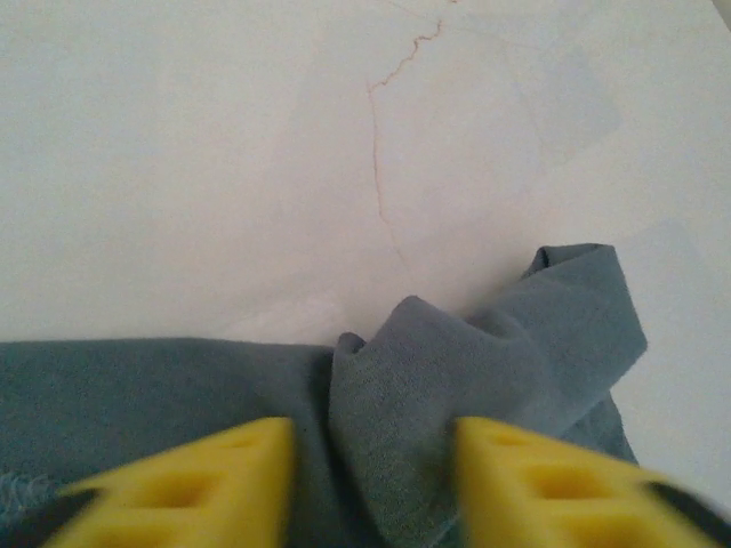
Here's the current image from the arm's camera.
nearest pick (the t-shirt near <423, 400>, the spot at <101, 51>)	the t-shirt near <423, 400>
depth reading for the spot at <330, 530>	8.9 cm
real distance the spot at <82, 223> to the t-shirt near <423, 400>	8.6 cm
